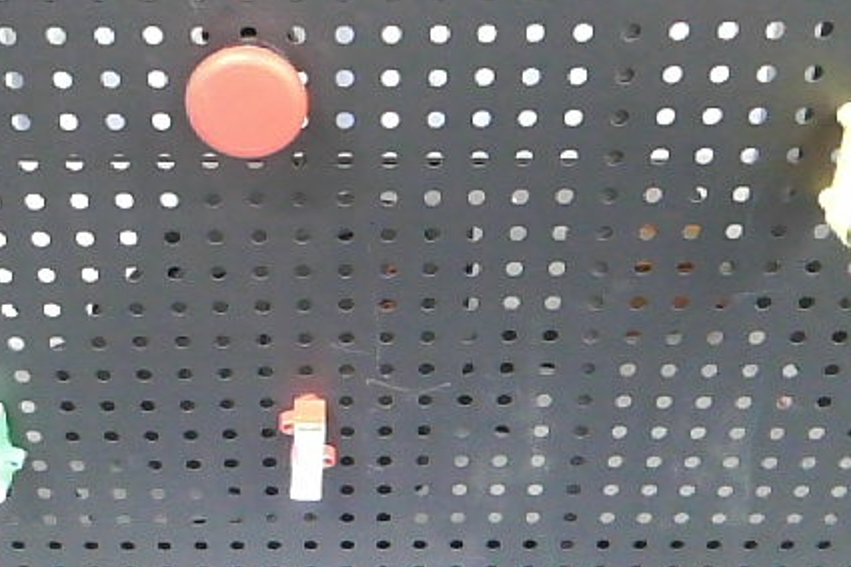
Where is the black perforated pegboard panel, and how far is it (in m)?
(229, 143), 0.317 m
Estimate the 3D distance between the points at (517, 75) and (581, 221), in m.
0.065
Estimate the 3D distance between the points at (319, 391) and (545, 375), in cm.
9.0
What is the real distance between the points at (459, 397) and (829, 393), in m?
0.148
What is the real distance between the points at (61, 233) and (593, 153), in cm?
19.3
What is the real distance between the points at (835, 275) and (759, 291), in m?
0.028
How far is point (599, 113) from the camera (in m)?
0.339
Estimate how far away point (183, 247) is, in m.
0.361
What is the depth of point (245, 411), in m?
0.397
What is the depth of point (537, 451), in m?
0.409
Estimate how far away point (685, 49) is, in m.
0.329
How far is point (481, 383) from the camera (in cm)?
39.2
